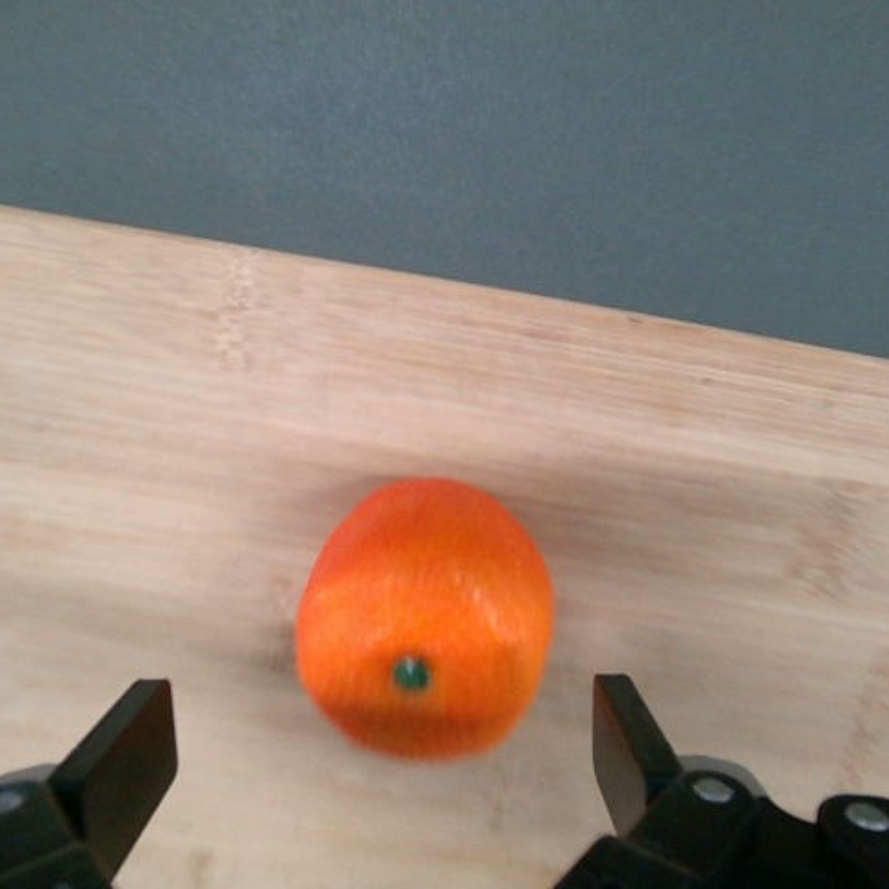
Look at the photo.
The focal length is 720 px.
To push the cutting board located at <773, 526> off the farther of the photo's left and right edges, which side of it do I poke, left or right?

Right.

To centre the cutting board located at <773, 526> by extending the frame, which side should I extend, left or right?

Right.

